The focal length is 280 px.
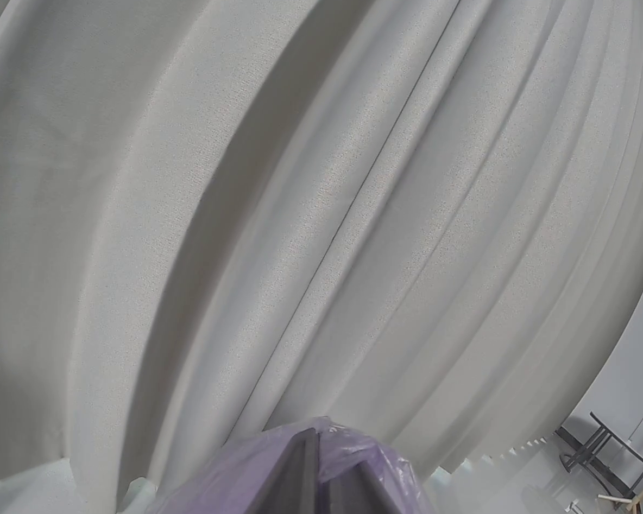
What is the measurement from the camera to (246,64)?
198 millimetres

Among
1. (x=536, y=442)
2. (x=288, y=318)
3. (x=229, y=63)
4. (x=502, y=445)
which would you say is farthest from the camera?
(x=536, y=442)

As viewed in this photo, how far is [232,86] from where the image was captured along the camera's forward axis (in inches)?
7.86

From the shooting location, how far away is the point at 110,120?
0.764 ft

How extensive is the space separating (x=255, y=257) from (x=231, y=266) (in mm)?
32

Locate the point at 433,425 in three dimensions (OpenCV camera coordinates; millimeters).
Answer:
(250, 364, 524)

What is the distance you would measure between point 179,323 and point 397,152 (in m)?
0.289

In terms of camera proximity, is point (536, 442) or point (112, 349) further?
point (536, 442)

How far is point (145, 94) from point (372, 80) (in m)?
0.215

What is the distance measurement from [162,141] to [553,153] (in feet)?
2.030

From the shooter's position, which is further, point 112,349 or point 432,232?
point 432,232

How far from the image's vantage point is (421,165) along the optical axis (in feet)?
1.050

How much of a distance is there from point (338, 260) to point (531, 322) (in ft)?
1.772

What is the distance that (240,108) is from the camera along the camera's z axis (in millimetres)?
201

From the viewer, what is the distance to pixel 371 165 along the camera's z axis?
241mm

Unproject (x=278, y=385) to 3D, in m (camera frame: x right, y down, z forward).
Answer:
(-0.045, 0.133, 0.272)

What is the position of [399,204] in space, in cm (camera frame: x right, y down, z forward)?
(9.4, -6.3, 33.1)

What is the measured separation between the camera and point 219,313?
0.278 m

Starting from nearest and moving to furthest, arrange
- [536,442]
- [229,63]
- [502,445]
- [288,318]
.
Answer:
[229,63] < [288,318] < [502,445] < [536,442]

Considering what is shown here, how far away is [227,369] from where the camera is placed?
270 millimetres

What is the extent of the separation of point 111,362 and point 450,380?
1.908 feet

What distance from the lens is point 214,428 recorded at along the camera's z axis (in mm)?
282

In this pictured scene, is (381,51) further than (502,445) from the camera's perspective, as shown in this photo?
No
